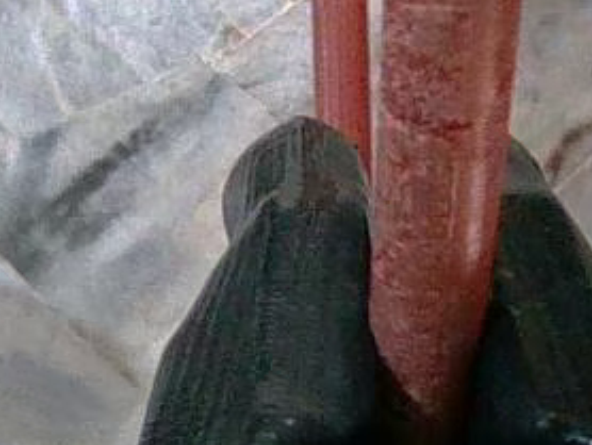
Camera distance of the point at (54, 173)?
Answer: 31 inches
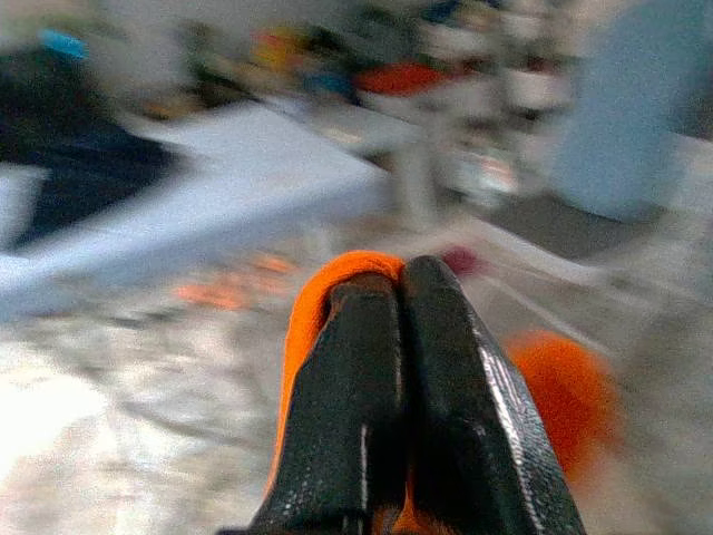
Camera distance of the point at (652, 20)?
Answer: 35 inches
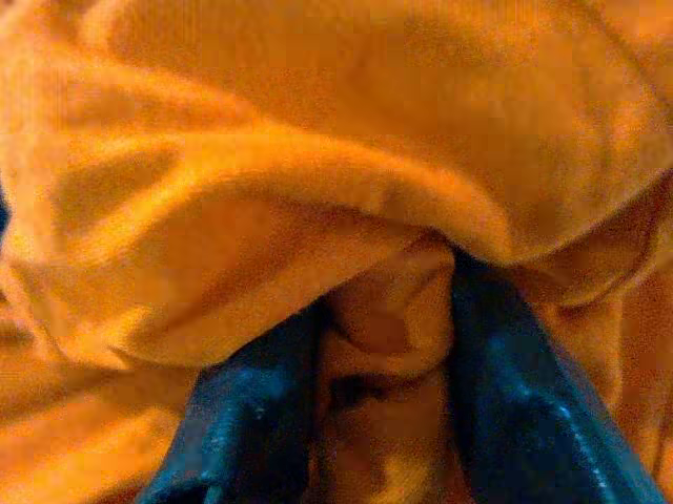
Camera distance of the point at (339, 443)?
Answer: 3 inches
